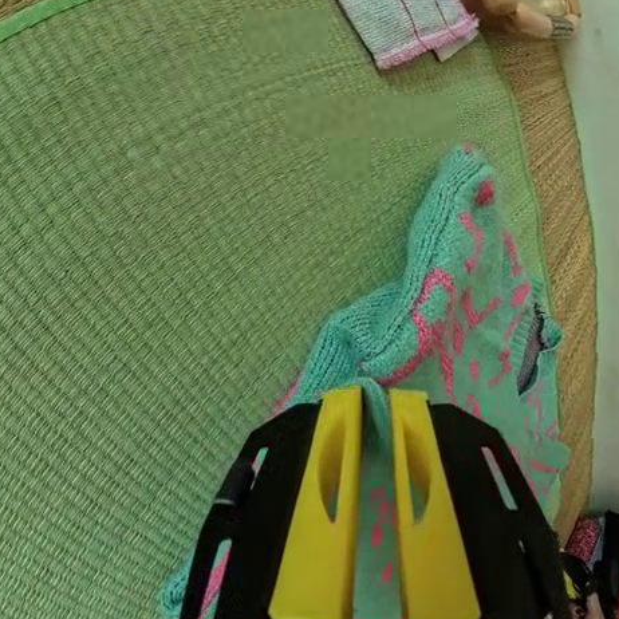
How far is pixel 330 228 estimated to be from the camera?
0.775 feet

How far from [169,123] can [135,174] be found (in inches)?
1.16

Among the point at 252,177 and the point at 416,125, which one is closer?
the point at 252,177

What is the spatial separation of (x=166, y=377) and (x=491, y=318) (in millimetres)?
298

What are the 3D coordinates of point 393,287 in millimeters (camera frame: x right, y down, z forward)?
(59, -17, 267)

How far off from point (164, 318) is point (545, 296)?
19.99 inches

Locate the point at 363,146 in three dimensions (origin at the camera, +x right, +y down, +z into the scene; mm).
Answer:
(33, -111, 247)

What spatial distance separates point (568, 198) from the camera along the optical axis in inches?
20.74

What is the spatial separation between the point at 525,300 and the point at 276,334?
33.1cm

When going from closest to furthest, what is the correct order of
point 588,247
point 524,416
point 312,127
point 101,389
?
point 101,389 < point 312,127 < point 524,416 < point 588,247

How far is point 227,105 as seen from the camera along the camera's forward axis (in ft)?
0.607

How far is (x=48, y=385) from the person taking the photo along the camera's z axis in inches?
5.52

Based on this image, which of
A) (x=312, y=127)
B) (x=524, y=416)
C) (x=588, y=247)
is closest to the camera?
(x=312, y=127)

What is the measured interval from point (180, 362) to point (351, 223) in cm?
13.7

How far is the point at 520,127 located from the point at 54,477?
21.11 inches

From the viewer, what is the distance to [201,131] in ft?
0.586

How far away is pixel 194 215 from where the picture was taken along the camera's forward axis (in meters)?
0.182

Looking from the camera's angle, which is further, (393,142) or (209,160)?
(393,142)

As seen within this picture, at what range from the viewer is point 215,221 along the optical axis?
0.189 metres

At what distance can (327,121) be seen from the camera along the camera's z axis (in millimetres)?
227

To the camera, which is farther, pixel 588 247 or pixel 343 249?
pixel 588 247

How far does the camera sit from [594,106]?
49.8 cm

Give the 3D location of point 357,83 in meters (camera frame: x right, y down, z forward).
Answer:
(0.025, -0.155, 0.238)
